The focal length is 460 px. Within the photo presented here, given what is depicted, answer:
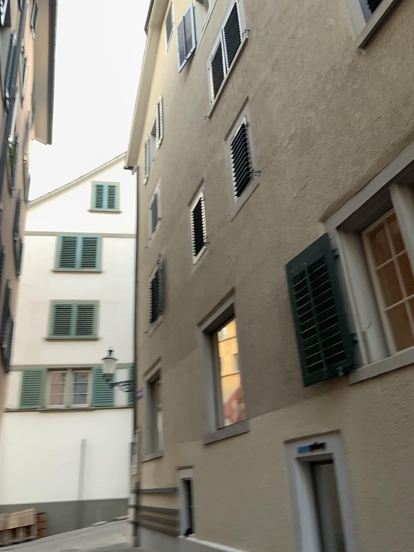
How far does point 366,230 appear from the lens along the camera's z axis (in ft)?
15.5

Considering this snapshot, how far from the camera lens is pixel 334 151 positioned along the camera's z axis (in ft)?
15.2

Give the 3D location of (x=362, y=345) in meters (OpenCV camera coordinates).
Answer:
(1.38, 0.63, 4.14)

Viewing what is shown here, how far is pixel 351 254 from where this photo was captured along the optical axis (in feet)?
14.8

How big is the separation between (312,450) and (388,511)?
1.10 metres

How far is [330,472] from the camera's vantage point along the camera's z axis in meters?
4.30

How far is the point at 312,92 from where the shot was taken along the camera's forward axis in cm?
491

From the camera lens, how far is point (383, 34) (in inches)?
162

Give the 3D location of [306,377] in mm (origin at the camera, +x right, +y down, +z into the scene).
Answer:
(992, 1038, 4672)

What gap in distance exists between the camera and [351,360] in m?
4.12

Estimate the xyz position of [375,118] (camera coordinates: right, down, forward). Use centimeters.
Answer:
(149, -138, 411)

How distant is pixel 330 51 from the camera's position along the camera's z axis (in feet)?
15.3

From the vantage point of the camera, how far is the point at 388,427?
362cm

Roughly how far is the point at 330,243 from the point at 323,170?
79 centimetres
